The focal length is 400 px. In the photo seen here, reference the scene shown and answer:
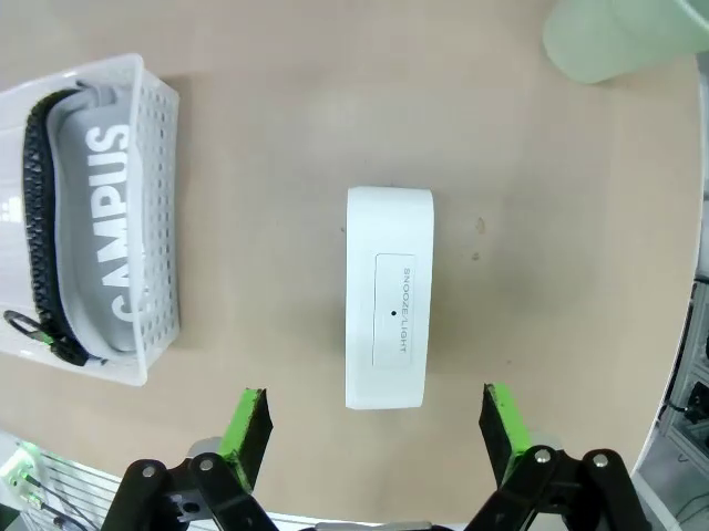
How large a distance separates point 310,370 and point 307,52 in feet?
0.78

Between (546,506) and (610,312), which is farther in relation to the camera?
(610,312)

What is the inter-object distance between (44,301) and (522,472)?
259mm

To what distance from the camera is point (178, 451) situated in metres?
0.33

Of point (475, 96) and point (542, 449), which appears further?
point (475, 96)

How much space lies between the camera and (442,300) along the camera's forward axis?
285mm

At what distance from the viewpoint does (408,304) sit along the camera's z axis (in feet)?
0.70

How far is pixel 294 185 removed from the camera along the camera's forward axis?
0.901 ft

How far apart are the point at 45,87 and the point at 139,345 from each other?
199 millimetres

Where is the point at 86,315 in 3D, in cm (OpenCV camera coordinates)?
(-17.3, 2.6, 21.7)

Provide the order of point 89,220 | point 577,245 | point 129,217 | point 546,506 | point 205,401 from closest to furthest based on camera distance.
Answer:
point 546,506 → point 129,217 → point 89,220 → point 577,245 → point 205,401

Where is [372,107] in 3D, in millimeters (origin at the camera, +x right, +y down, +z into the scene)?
(12, -116, 261)

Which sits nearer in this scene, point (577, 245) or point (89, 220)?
point (89, 220)

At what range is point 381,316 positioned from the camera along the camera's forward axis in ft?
0.71

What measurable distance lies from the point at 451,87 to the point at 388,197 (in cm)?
11.3

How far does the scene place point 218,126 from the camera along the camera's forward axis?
0.881ft

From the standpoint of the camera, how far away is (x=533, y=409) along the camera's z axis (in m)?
0.30

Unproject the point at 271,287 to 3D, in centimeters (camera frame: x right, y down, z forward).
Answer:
(-6.2, 0.8, 29.0)

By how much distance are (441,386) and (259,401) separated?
19.1cm

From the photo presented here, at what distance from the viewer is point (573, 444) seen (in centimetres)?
30.7

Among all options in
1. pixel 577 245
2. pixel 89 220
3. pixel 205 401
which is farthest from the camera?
pixel 205 401

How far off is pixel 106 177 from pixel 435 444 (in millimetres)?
332

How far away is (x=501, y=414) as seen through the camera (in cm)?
13.3
